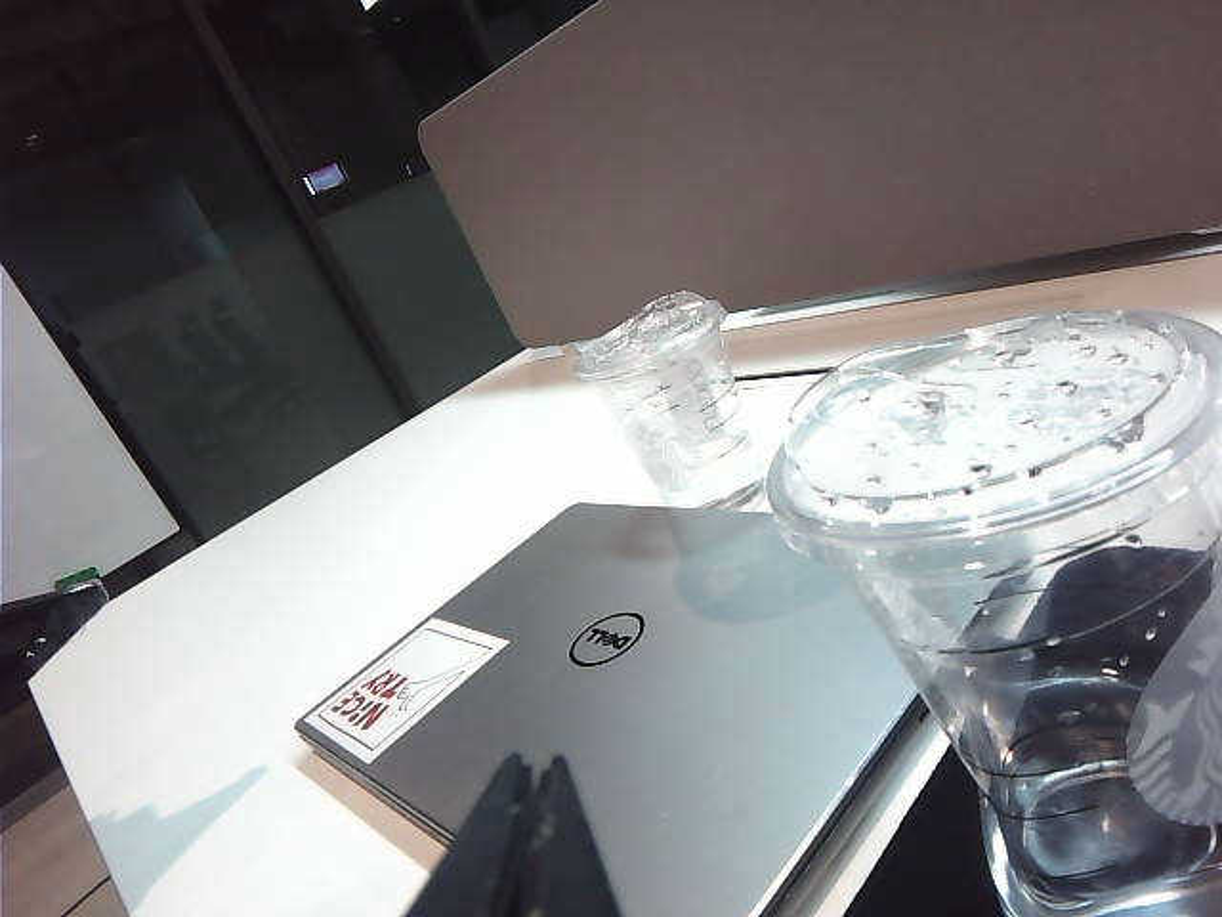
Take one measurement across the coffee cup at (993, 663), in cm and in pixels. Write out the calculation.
Physical size ≈ 15.3 cm
Opposite edges: (993, 323), (993, 874)
Size in the image = 874 - 323 = 551 px
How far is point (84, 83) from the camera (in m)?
2.859
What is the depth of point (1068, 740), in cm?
17.4
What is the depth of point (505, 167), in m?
1.015
